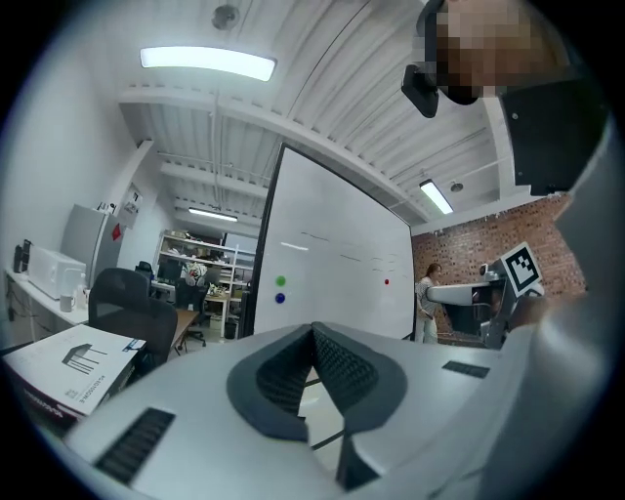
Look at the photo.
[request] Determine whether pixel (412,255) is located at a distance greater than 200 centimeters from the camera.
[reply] no
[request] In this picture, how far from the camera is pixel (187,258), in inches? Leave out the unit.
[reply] 125.9
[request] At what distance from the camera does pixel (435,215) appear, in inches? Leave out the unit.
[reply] 126.7
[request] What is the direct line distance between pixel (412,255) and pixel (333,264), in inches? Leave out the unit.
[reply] 38.3
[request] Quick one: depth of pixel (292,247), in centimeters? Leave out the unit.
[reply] 49.0
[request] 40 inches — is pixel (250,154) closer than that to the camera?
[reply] no
